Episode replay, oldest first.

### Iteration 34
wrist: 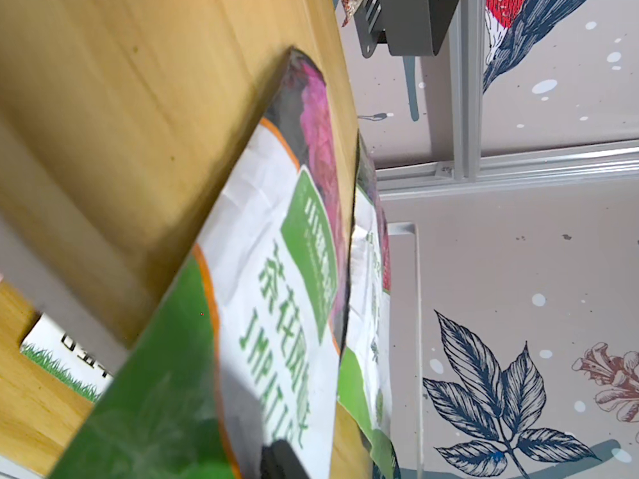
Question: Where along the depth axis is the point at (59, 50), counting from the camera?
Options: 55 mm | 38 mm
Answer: 55 mm

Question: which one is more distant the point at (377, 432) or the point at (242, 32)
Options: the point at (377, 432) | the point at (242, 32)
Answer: the point at (377, 432)

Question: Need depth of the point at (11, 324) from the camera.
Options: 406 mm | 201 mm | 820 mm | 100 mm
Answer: 201 mm


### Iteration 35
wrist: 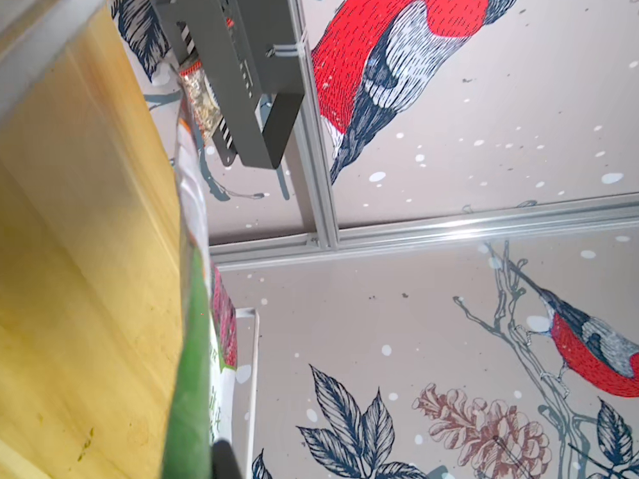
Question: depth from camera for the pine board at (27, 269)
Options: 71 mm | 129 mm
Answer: 129 mm


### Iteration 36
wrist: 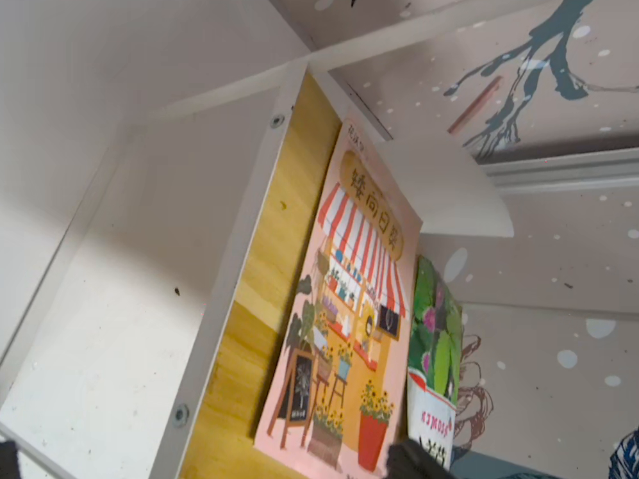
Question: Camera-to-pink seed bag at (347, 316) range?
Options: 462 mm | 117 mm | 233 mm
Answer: 233 mm

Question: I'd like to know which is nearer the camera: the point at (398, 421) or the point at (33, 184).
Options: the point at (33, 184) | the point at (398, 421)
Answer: the point at (33, 184)

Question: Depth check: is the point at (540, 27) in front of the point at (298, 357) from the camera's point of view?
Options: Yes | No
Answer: No


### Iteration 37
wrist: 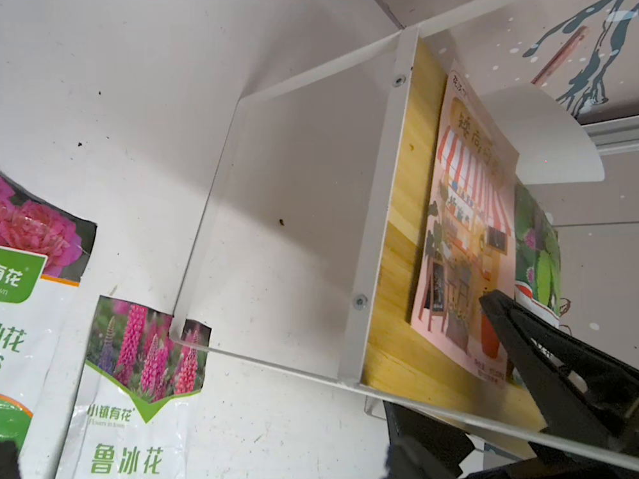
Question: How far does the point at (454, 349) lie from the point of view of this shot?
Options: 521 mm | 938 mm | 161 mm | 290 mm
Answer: 290 mm

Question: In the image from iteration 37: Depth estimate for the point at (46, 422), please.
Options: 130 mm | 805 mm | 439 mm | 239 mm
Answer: 239 mm

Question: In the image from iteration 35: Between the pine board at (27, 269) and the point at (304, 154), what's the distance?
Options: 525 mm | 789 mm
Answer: 525 mm

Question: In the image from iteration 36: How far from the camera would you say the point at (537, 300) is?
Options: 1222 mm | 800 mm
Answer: 800 mm

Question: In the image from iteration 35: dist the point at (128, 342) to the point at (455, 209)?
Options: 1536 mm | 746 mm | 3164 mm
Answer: 746 mm

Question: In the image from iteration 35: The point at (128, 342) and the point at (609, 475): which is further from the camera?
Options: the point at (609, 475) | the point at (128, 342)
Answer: the point at (609, 475)

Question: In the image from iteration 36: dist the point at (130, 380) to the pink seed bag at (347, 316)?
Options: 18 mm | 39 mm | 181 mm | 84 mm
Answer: 181 mm

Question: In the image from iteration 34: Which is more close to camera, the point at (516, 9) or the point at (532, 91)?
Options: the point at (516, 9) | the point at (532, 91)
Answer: the point at (516, 9)

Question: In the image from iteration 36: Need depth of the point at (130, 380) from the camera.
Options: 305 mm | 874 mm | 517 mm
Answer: 305 mm

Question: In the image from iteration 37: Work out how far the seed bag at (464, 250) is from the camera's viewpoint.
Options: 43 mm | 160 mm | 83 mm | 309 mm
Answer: 309 mm

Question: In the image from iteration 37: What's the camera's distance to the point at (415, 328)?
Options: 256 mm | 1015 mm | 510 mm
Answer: 256 mm

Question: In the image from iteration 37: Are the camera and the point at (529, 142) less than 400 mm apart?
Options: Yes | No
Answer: No

